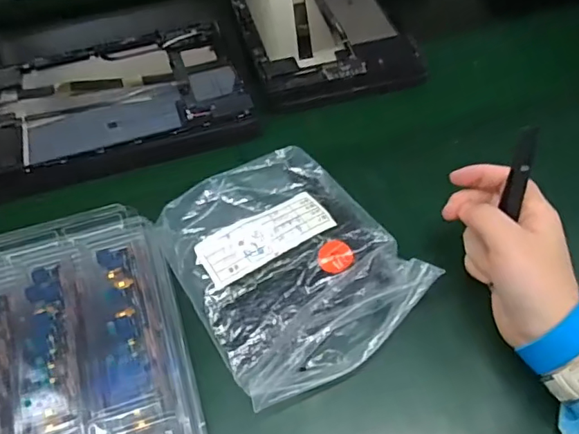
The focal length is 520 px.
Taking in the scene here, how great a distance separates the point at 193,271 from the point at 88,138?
16.2cm

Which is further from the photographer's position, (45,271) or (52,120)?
(52,120)

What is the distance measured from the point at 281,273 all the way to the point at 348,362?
76 millimetres

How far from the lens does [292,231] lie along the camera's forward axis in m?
0.367

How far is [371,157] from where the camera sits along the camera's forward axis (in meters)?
0.430

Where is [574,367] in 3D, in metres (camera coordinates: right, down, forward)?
(0.156, 0.082, 0.278)

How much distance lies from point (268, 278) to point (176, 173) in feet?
0.446

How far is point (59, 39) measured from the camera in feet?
2.955

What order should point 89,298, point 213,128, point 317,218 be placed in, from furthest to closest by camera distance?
1. point 213,128
2. point 317,218
3. point 89,298

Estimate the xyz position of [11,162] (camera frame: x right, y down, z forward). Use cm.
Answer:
(-22.3, -4.3, 42.0)

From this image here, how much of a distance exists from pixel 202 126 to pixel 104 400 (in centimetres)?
23.5

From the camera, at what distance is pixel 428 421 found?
310mm

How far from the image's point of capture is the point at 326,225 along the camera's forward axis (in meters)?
0.373

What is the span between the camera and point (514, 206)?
12.29 inches

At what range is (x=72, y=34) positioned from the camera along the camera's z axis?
0.898m

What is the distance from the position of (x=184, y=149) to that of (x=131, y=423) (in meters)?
0.226

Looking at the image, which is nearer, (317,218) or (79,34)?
(317,218)

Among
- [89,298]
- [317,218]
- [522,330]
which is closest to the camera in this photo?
[522,330]

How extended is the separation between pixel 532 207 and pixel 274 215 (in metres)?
0.170

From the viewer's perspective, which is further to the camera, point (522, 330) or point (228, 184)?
point (228, 184)

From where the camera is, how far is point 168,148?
432 millimetres

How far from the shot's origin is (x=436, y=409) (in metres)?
0.313

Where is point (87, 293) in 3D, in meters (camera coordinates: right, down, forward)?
(-0.130, 0.049, 0.335)
